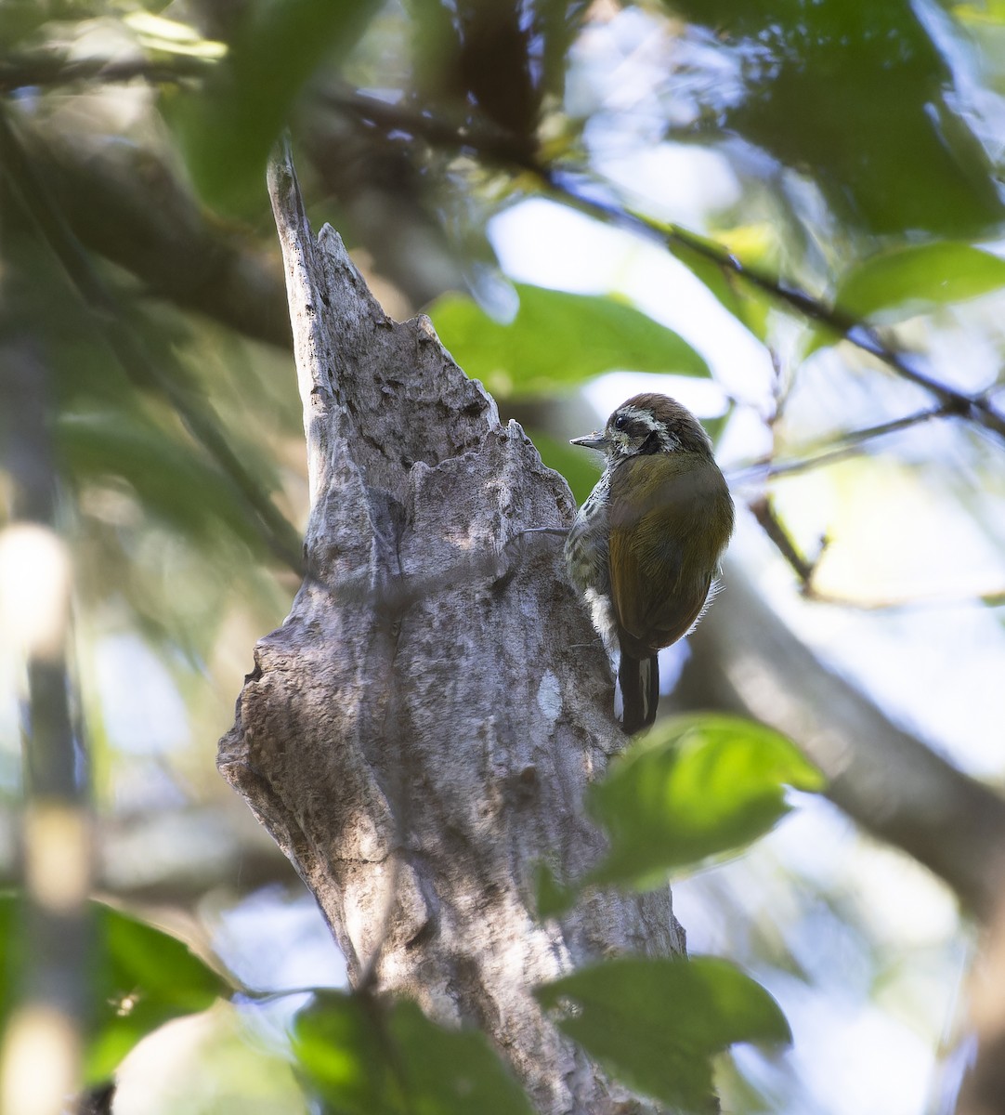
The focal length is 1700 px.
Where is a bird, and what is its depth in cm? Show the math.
Pixel: (648, 540)
Opposite edges: (632, 734), (662, 396)
Size in the image = √((662 - 632)² + (734 - 396)²) = 339 px
True size ≈ 8.8 cm
Distance = focal length × true size / size in the image = 1700 × 8.8 / 339 = 44.1 cm
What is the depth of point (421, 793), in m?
0.311
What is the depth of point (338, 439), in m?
0.351
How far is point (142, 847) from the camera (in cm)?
57.5
